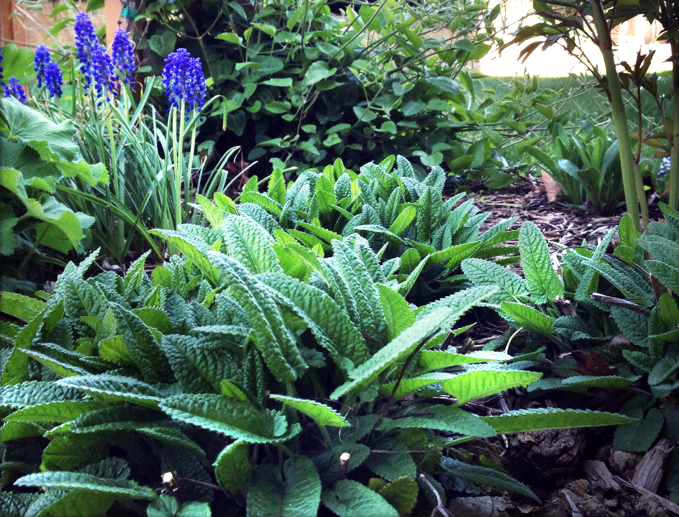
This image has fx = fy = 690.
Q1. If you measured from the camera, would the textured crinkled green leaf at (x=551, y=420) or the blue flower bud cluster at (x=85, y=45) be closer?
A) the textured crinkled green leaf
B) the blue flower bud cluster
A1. A

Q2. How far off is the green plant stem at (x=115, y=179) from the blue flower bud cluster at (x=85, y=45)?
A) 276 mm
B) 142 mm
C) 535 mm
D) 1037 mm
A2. B

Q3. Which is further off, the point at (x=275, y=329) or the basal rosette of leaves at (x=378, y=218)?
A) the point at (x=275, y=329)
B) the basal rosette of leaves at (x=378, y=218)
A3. B

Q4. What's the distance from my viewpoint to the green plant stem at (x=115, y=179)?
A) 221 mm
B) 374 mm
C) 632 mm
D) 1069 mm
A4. C

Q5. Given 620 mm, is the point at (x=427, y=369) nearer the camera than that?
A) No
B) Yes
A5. B

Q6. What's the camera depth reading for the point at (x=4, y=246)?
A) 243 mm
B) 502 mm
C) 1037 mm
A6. B

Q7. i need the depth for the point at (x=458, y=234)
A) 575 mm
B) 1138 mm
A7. A

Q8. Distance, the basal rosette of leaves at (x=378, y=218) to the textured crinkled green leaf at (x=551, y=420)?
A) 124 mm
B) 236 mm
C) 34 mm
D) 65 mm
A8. B

